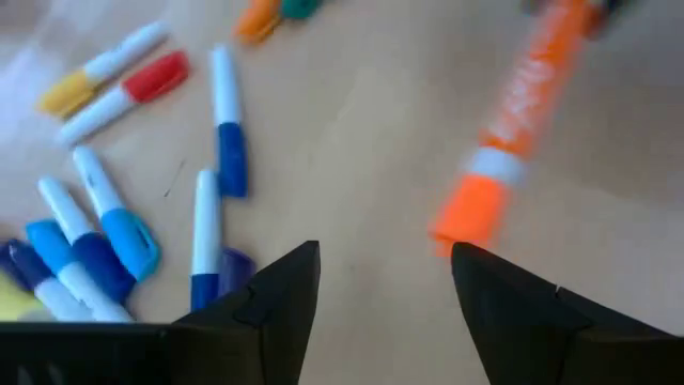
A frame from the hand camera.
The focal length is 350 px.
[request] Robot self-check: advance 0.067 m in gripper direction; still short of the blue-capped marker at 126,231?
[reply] no
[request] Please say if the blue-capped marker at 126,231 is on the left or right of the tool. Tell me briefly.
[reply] Relative to the gripper, the blue-capped marker at 126,231 is on the left.
